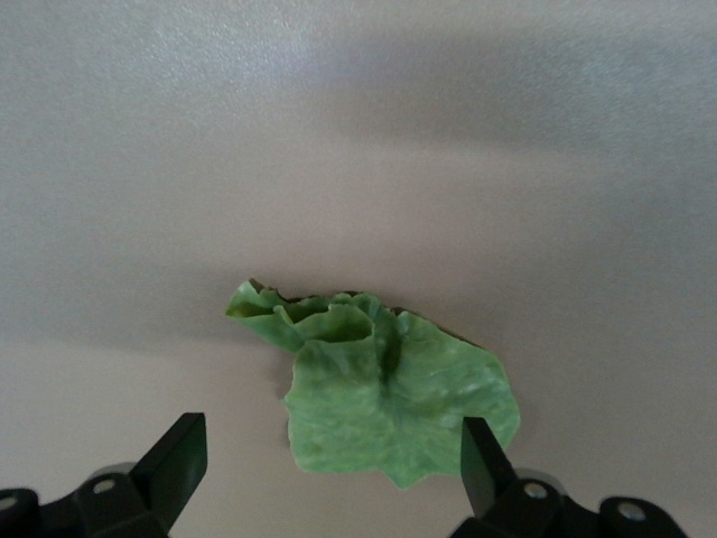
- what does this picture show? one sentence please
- a crinkled green lettuce leaf, possibly a fake one, lies on a plain pale surface with two black gripper fingers at the bottom of the view.
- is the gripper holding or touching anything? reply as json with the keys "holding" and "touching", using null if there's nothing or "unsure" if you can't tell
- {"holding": null, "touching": "unsure"}
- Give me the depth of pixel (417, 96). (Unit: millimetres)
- 154 millimeters
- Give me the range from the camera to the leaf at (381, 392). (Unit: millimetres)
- 197 millimeters
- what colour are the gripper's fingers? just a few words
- black
